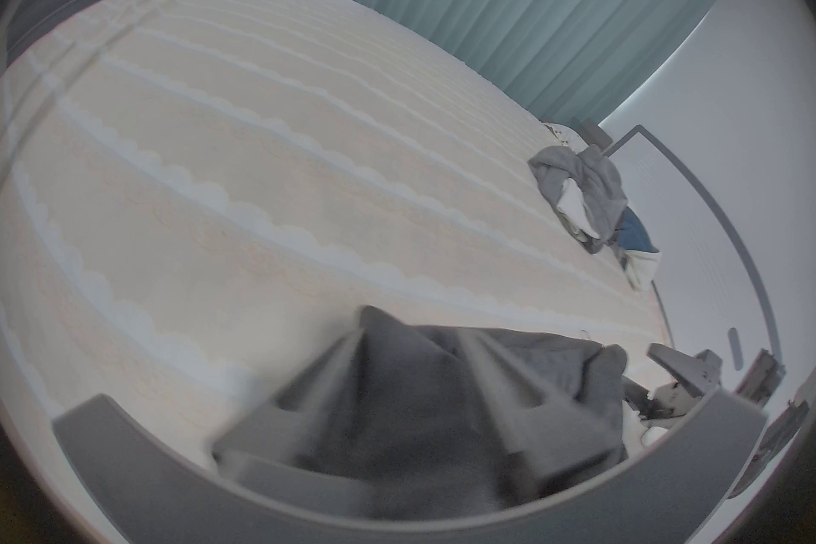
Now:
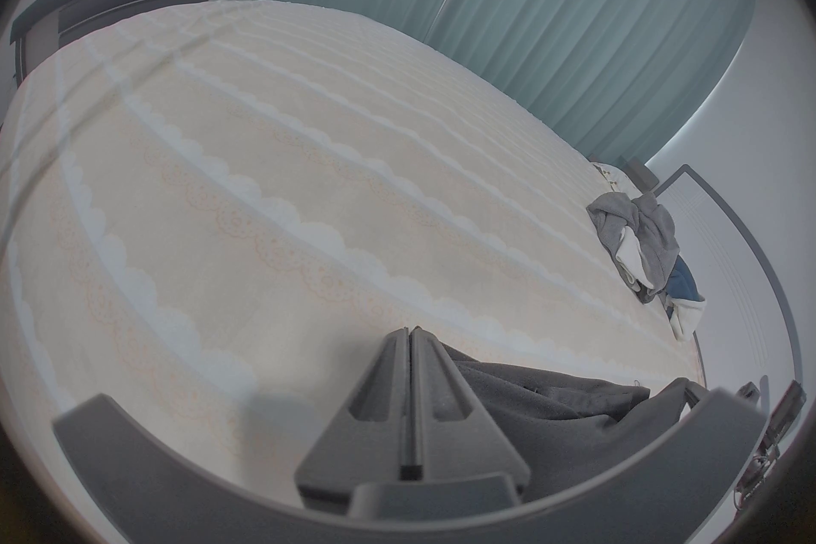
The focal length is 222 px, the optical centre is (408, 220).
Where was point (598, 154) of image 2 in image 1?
[551, 115]
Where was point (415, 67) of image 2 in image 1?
[347, 29]
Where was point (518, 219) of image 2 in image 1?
[437, 169]
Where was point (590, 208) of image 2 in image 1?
[531, 162]
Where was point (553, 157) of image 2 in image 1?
[496, 115]
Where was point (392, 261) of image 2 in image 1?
[276, 212]
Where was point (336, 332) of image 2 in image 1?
[215, 280]
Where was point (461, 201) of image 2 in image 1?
[367, 152]
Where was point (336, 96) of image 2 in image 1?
[246, 64]
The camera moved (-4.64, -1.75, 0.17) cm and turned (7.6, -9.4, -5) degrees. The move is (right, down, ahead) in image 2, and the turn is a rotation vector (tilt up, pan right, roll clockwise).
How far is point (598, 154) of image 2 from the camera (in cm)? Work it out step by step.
Match in image 1: (551, 115)
Lens distortion: too large to triangulate
Estimated depth: about 119.0 cm
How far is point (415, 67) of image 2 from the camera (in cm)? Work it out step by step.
Match in image 1: (347, 29)
Lens distortion: too large to triangulate
Estimated depth: about 45.5 cm
